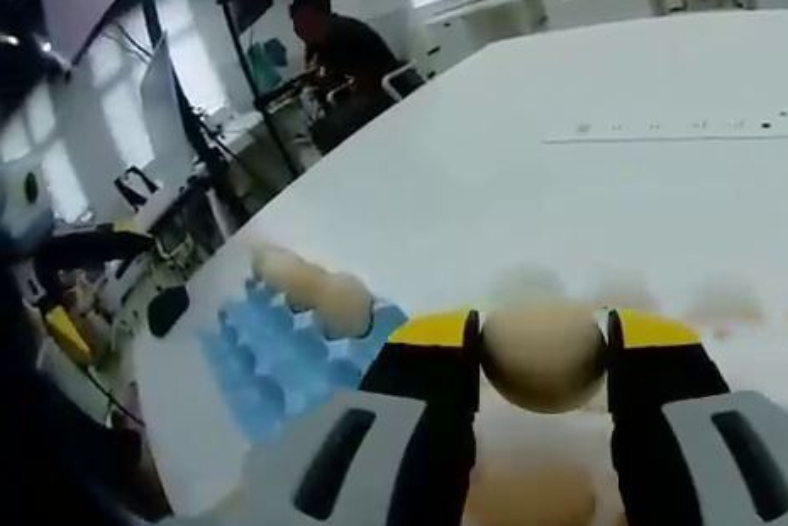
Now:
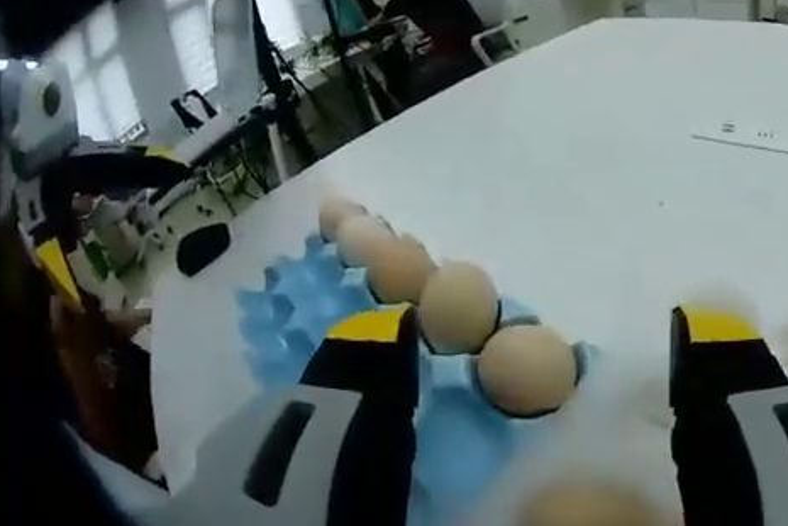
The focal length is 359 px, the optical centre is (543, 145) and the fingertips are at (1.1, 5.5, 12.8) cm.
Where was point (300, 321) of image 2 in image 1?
[265, 369]
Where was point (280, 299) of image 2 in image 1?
[243, 351]
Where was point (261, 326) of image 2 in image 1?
[233, 378]
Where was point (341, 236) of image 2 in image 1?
[286, 285]
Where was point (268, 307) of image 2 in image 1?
[234, 361]
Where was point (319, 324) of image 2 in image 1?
[284, 369]
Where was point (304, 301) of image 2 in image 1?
[264, 350]
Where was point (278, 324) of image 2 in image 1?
[246, 375]
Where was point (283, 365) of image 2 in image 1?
[259, 412]
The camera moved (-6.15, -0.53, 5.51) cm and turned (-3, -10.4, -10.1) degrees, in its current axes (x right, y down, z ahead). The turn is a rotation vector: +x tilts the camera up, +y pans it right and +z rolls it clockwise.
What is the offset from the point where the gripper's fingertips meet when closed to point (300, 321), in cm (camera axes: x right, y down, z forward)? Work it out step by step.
Same point in image 1: (265, 369)
Lens distortion: too large to triangulate
Estimated depth ≈ 15.7 cm
Right of the camera ≈ -14.4 cm
Down from the camera ≈ 10.4 cm
From the fingertips = (right, down, depth) − fingertips = (-14.4, 10.4, 15.7) − (1.1, 5.5, 12.8) = (-15.5, 4.9, 2.9) cm
Between the fingers? no
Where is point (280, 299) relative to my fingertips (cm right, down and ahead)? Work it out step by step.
Same point in image 1: (243, 351)
Lens distortion: too large to triangulate
Estimated depth ≈ 17.9 cm
Right of the camera ≈ -18.0 cm
Down from the camera ≈ 10.5 cm
From the fingertips = (right, down, depth) − fingertips = (-18.0, 10.5, 17.9) − (1.1, 5.5, 12.8) = (-19.1, 5.0, 5.1) cm
Between the fingers? no
